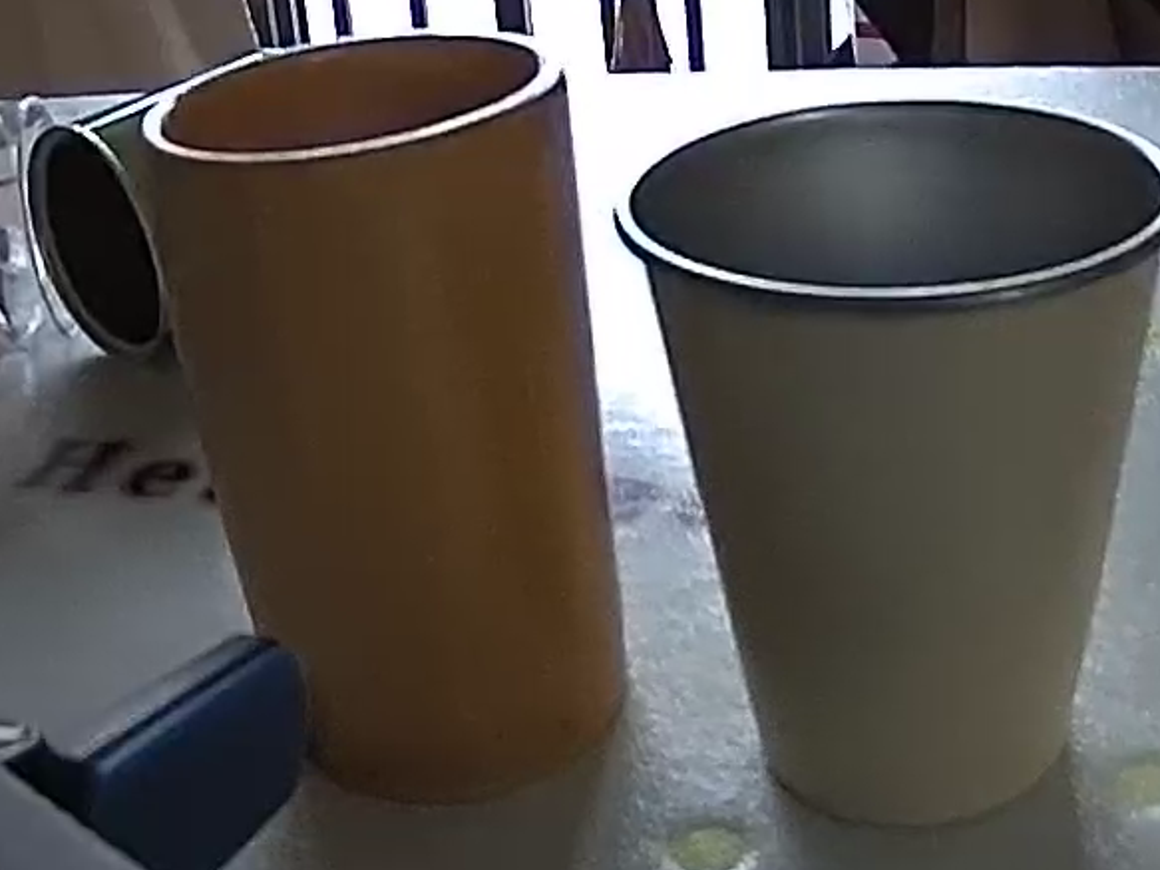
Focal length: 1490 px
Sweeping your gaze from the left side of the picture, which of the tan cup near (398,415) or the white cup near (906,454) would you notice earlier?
The tan cup.
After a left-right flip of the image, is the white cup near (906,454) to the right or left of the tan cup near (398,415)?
Left.
